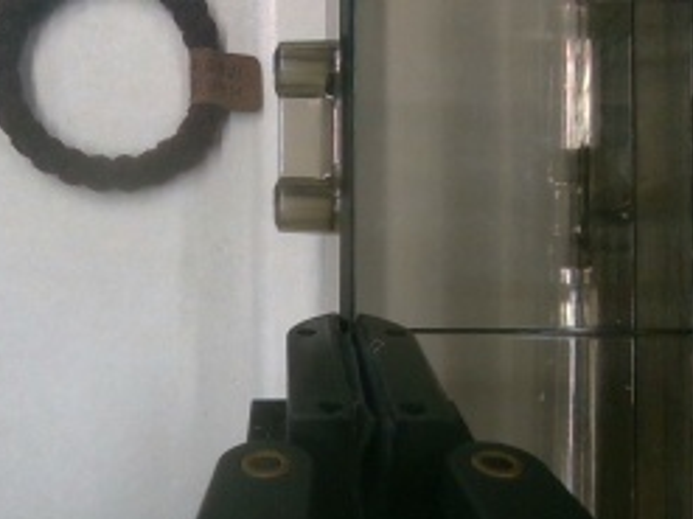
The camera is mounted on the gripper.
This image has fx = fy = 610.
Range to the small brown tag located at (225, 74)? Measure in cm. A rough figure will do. 15
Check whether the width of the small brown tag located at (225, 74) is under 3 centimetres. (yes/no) Yes.
